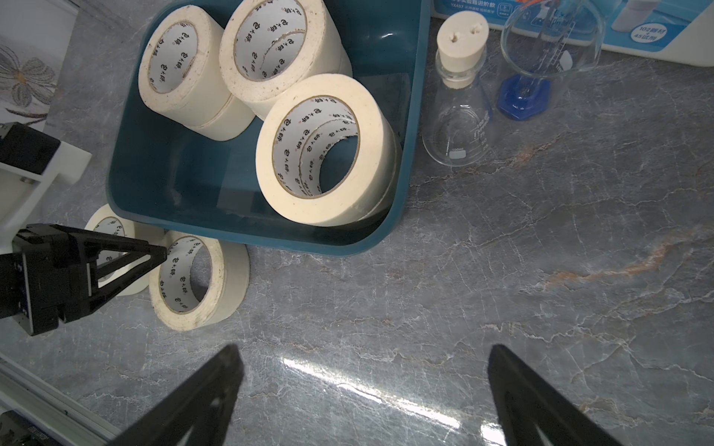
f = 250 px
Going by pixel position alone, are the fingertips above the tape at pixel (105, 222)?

Nope.

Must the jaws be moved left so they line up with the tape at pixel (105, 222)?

yep

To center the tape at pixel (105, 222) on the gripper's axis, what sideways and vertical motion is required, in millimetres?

Move the gripper 361mm to the left and 75mm down.

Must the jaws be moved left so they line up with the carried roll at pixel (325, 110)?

yep

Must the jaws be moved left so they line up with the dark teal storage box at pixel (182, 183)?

yep

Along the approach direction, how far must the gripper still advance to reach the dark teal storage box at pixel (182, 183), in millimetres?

About 271mm along the axis.

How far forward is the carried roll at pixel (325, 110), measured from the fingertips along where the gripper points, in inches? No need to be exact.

Something like 7in.

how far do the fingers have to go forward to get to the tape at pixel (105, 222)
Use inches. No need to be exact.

Estimated 10in.

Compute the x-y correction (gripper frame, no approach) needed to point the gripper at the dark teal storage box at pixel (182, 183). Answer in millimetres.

It's 256mm to the left and 30mm down.

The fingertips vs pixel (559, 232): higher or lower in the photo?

In the photo, the fingertips appear lower than pixel (559, 232).

